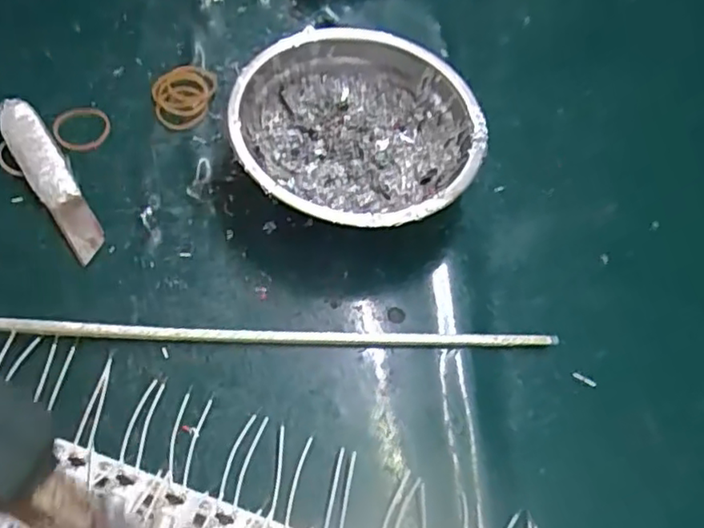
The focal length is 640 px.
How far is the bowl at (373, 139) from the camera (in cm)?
33.8
